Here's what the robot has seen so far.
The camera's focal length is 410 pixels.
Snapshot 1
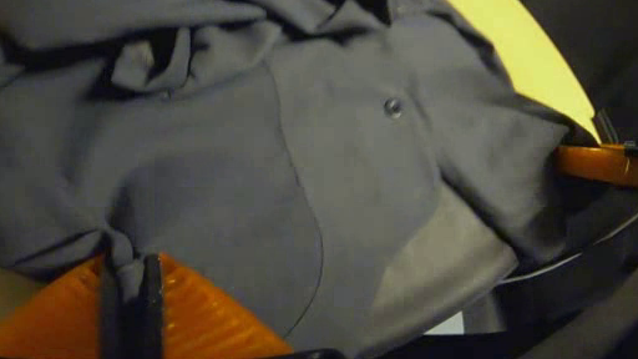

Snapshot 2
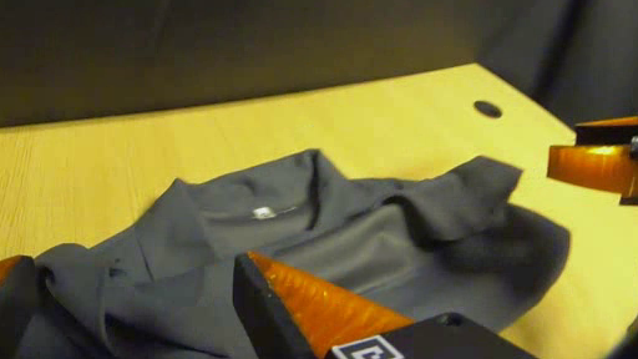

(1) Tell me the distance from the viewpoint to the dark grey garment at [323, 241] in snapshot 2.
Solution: 35.0 centimetres.
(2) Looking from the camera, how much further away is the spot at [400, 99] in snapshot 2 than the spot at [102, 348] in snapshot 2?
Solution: 35.6 centimetres.
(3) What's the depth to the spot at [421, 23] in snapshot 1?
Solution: 37.0 centimetres.
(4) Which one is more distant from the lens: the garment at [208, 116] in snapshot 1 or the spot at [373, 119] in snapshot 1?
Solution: The spot at [373, 119] in snapshot 1.
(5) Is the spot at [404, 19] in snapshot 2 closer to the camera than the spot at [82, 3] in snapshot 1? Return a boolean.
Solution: False
